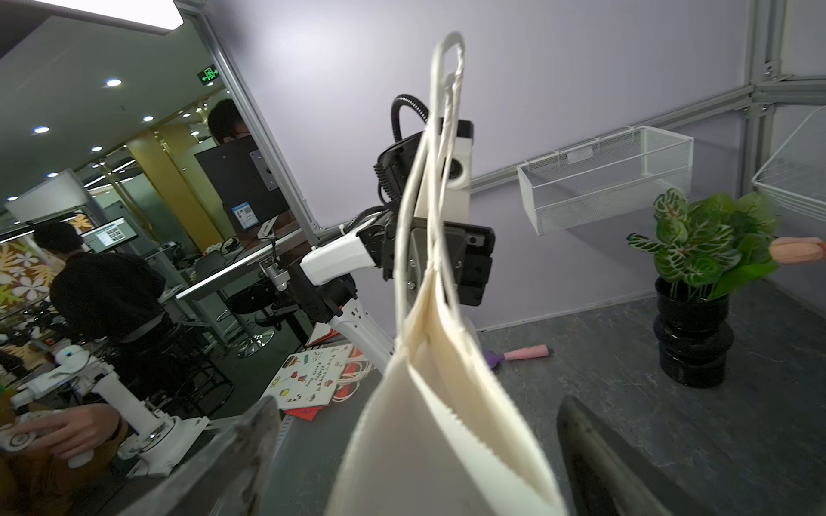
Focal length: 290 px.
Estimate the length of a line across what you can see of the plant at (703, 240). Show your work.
Real span ≈ 15.4 cm
Endpoints: (703, 200), (703, 299)
Apparent span = 299 - 200 = 99 px
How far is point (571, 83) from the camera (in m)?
0.600
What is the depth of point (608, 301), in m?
0.752
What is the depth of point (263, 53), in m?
0.652
